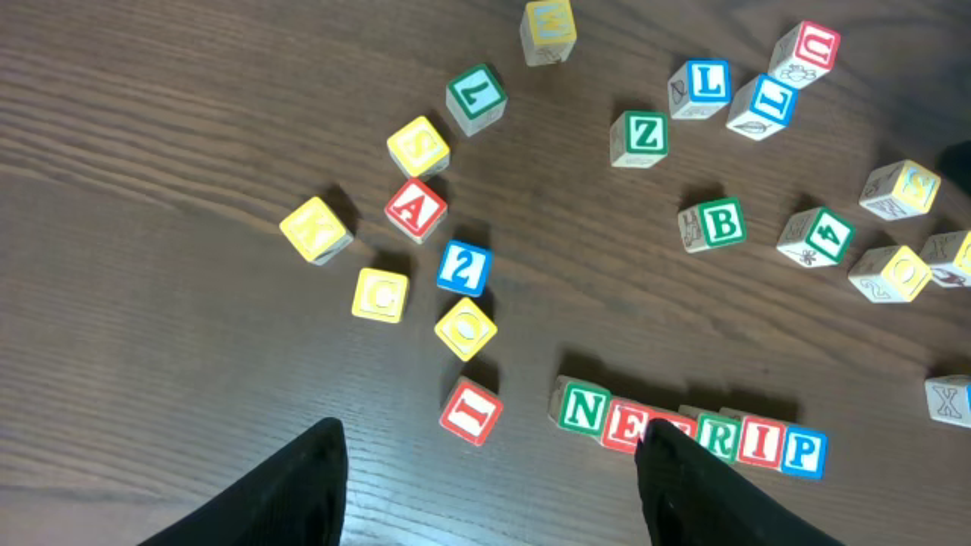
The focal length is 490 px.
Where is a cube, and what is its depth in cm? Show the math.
Location: (817, 234)
Endpoints: (800, 265), (832, 213)
Size in pixels = √((832 − 800)² + (265 − 213)²) = 61 px
Actual size ≈ 4.1 cm
Distance from the camera = focal length × actual size ÷ size in pixels = 490 × 4.1 ÷ 61 = 32.9 cm
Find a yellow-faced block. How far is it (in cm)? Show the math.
Location: (466, 331)
Endpoints: (448, 346), (483, 312)
Size in pixels = √((483 − 448)² + (346 − 312)²) = 49 px
Actual size ≈ 3.0 cm
Distance from the camera = focal length × actual size ÷ size in pixels = 490 × 3.0 ÷ 49 = 30.0 cm
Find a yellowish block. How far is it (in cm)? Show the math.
Location: (319, 235)
Endpoints: (297, 208), (333, 253)
Size in pixels = √((333 − 297)² + (253 − 208)²) = 58 px
Actual size ≈ 3.5 cm
Distance from the camera = focal length × actual size ÷ size in pixels = 490 × 3.5 ÷ 58 = 29.6 cm
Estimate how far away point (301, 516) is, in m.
0.075
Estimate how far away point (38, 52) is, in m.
0.324
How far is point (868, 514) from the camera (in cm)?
35.5
